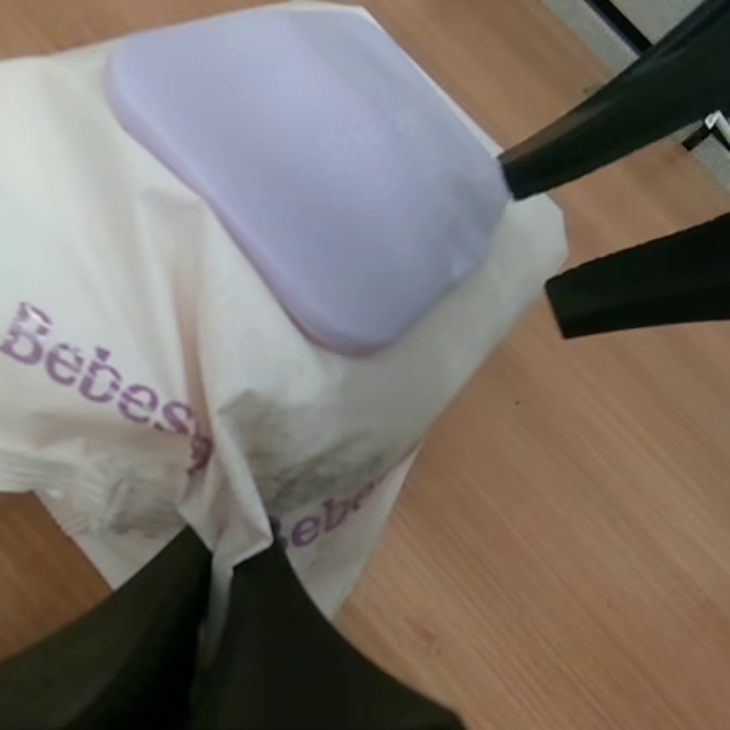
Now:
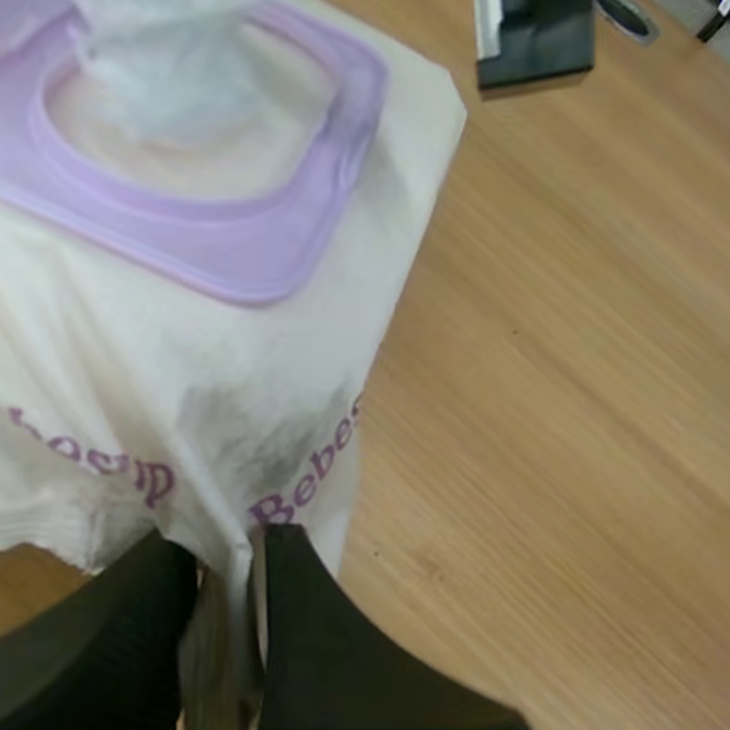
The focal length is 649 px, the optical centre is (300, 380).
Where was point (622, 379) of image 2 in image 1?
[615, 460]
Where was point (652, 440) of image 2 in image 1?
[642, 525]
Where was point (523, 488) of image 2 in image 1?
[520, 563]
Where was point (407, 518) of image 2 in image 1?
[407, 584]
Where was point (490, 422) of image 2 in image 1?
[491, 491]
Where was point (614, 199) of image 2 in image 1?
hidden
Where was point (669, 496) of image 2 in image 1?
[657, 585]
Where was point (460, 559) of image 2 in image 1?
[457, 633]
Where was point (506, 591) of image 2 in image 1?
[502, 671]
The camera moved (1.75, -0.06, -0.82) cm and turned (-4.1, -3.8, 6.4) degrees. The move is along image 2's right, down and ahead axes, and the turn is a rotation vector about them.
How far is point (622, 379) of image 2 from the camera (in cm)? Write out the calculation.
Match in image 1: (615, 460)
Lens distortion: small
Without the rotation = (615, 460) rotated by (4.1, 3.8, -6.4) degrees = (673, 376)
Disparity in x = 673 - 622 = 51 px
Pixels from centre = 673 - 300 = 373 px
Depth = (focal length × move right - pixels from centre × move ahead) / disparity = (649 × 1.75 - 373 × (-0.82)) / 51 = (1135.75 - (-305.86)) / 51 = 1441.61 / 51 = 28.3 cm
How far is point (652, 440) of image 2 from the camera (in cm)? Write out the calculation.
Match in image 1: (642, 525)
Lens distortion: small
Without the rotation = (642, 525) rotated by (4.1, 3.8, -6.4) degrees = (707, 439)
Disparity in x = 707 - 652 = 55 px
Pixels from centre = 707 - 300 = 407 px
Depth = (focal length × move right - pixels from centre × move ahead) / disparity = (649 × 1.75 - 407 × (-0.82)) / 55 = (1135.75 - (-333.74)) / 55 = 1469.49 / 55 = 26.7 cm
